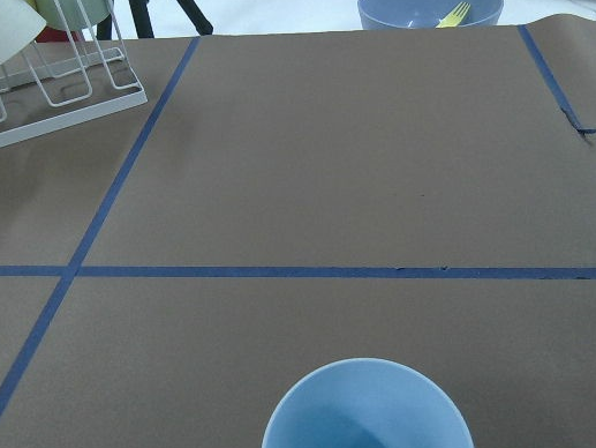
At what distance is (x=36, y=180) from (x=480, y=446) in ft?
1.353

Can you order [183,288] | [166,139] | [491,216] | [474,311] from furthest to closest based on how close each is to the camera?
[166,139], [491,216], [183,288], [474,311]

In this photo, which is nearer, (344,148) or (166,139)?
(344,148)

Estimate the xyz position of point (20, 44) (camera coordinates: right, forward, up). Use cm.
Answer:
(-24.0, 46.8, 15.5)

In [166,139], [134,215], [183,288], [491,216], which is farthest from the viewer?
[166,139]

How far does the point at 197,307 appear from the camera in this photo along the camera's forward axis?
1.169 ft

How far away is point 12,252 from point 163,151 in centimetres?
15.1

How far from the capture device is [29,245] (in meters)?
0.416

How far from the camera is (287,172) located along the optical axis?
1.495 feet

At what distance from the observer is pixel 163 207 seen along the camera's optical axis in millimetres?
436

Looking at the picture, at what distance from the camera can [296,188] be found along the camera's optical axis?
1.440 feet

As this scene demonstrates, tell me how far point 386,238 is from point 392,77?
9.44 inches

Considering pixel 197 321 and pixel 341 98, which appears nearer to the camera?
pixel 197 321

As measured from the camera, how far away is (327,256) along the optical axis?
0.379 m

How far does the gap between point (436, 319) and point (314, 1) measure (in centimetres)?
82.1

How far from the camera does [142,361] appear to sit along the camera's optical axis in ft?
1.080

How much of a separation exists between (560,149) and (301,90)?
25.6 centimetres

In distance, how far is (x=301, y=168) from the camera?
0.458m

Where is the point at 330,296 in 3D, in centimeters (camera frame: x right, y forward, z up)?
(2.1, 35.3, -4.7)

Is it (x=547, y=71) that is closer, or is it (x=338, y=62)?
(x=547, y=71)

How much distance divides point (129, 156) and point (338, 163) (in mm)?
191

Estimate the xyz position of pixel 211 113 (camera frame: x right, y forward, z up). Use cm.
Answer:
(-8.6, 53.7, 11.0)

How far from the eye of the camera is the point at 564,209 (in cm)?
39.4
